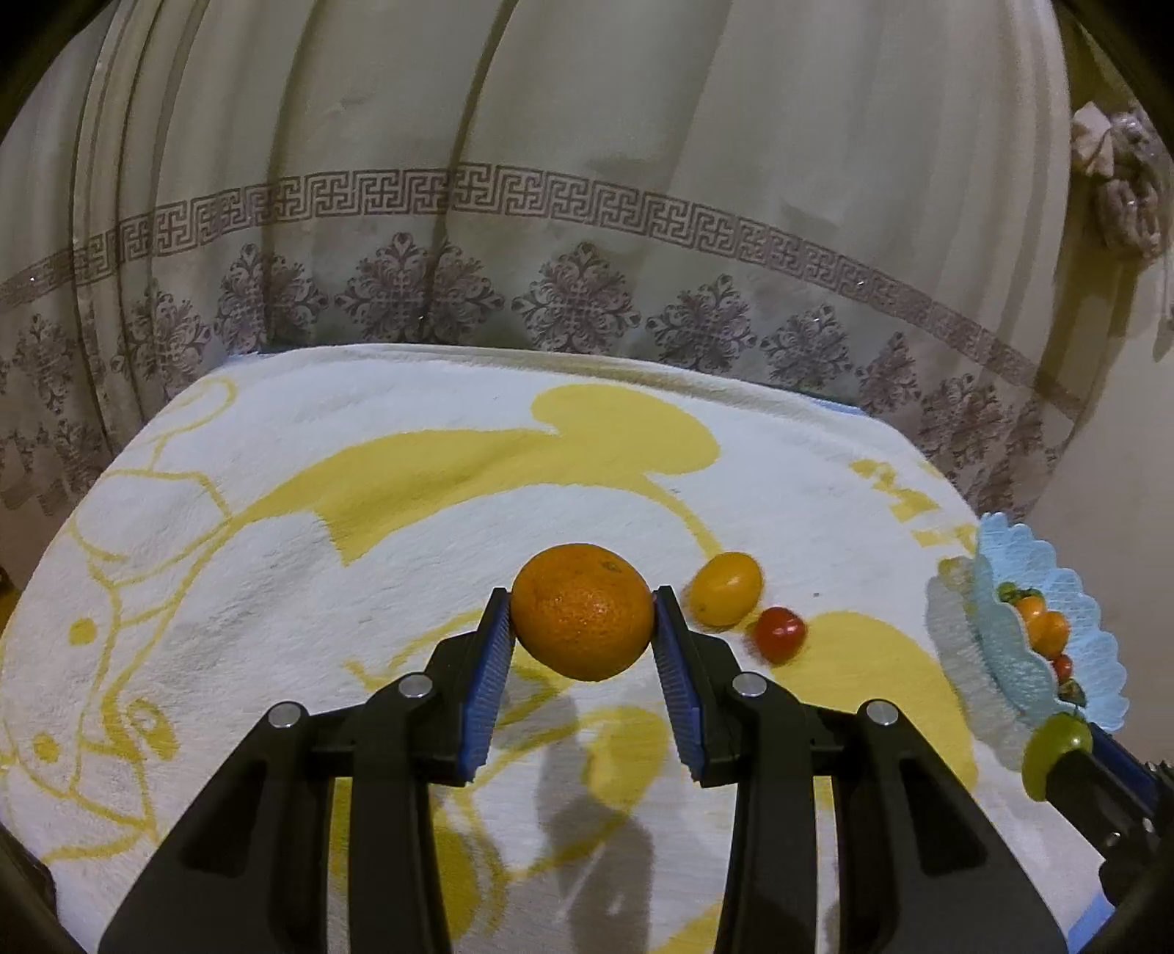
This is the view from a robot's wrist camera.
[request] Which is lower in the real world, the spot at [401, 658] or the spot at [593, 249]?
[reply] the spot at [401, 658]
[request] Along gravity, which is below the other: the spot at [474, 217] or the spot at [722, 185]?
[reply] the spot at [474, 217]
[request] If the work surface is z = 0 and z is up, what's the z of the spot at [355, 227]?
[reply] about 10.4 centimetres
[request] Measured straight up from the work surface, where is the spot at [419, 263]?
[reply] about 6.5 centimetres
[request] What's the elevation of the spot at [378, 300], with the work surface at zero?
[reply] about 2.2 centimetres
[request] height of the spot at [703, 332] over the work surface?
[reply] about 3.7 centimetres
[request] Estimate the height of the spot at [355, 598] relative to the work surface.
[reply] about 0.0 centimetres
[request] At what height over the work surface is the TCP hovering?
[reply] about 7.1 centimetres
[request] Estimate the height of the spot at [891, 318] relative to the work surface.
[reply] about 13.9 centimetres
